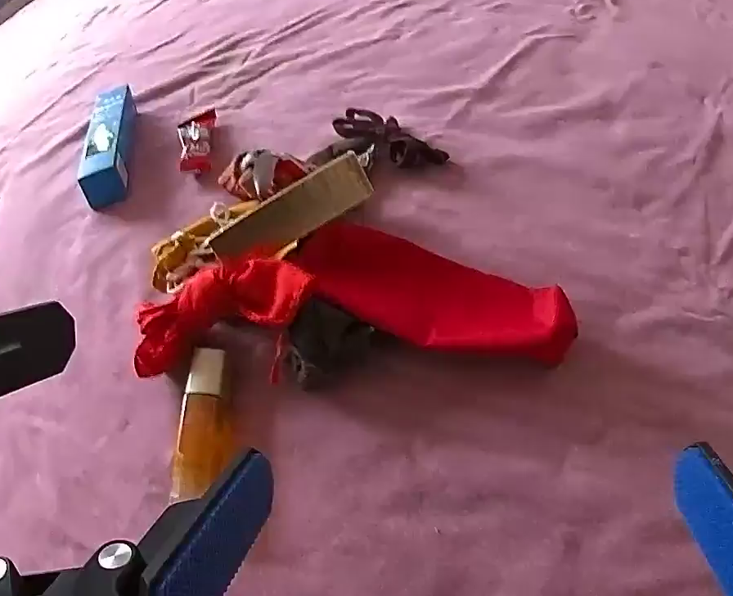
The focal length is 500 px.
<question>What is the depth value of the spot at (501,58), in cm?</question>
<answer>It's roughly 54.5 centimeters from the lens.</answer>
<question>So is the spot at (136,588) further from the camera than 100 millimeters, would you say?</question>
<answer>no</answer>
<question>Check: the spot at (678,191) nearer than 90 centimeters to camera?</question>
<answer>yes</answer>
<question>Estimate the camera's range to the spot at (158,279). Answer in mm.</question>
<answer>Around 381 millimeters.</answer>
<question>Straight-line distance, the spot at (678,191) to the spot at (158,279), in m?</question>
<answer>Close to 0.476 meters.</answer>
